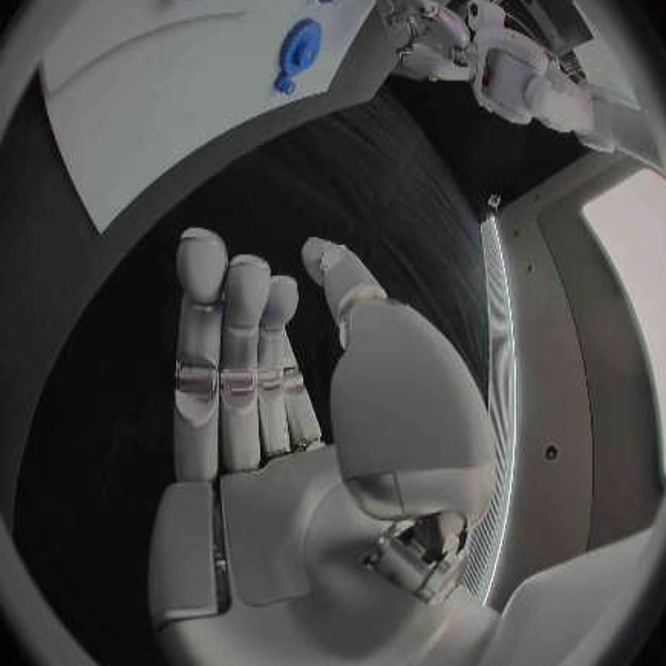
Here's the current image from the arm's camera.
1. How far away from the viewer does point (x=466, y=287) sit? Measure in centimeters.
158.2
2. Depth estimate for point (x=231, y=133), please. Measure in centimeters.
18.9
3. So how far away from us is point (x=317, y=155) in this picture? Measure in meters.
0.888
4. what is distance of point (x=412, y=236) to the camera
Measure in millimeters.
1211
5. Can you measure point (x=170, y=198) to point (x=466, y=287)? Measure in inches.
77.2
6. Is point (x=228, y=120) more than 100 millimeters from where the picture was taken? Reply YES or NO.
YES
